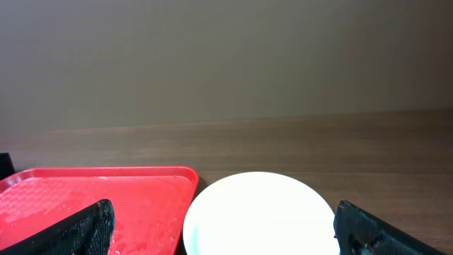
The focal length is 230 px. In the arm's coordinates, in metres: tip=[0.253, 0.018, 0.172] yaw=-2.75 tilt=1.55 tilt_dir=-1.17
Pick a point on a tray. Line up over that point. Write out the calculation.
Tray: at (150, 191)
Where the gripper would land: below the picture
Error right in the picture ~ -0.149 m
Error up in the picture ~ 0.234 m
Picture right, in the arm's axes = (cos(yaw), sin(yaw)) = (cos(-2.75), sin(-2.75)) = (-0.924, -0.382)
Picture up, in the arm's axes = (-sin(yaw), cos(yaw)) = (0.382, -0.924)
Move = error right * picture right + error up * picture up = -0.149 * (-0.924, -0.382) + 0.234 * (0.382, -0.924) = (0.227, -0.159) m
Target = tip + move = (0.253, 0.018) + (0.227, -0.159) = (0.480, -0.141) m
Distance to move = sqrt(0.227**2 + (-0.159)**2) = 0.277 m
Lined up before moving (within 0.02 m)? 0.277 >= 0.02, so no
